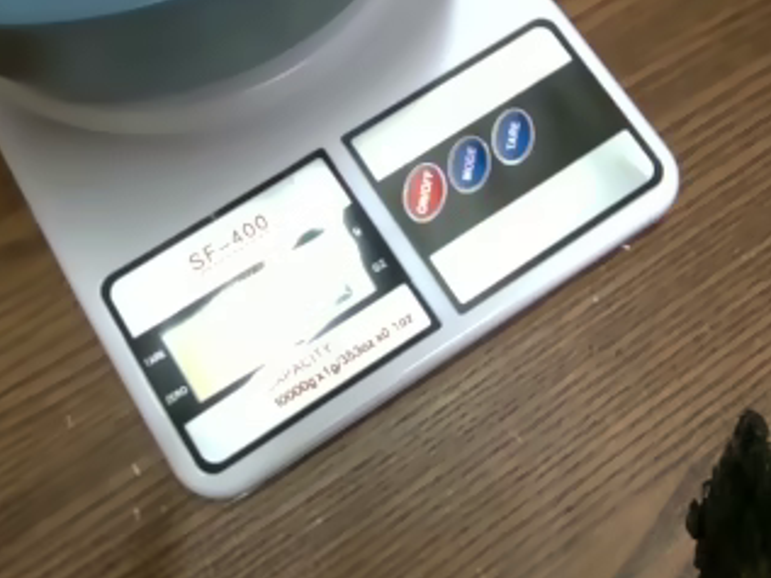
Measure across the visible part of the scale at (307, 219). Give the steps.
Real size ≈ 15.1 cm
Edge pixels: (78, 295), (569, 22)
Size in the image = sqrt((569 - 78)^2 + (295 - 22)^2) = 562 px
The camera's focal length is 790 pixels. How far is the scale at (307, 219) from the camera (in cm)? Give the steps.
Depth = focal length * real size / size in the image = 790 * 15.1 / 562 = 21.2 cm
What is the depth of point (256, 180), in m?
0.207
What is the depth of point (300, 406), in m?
0.191
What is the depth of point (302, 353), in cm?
19.5
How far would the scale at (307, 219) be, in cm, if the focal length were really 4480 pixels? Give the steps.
Depth = focal length * real size / size in the image = 4480 * 15.1 / 562 = 120.4 cm
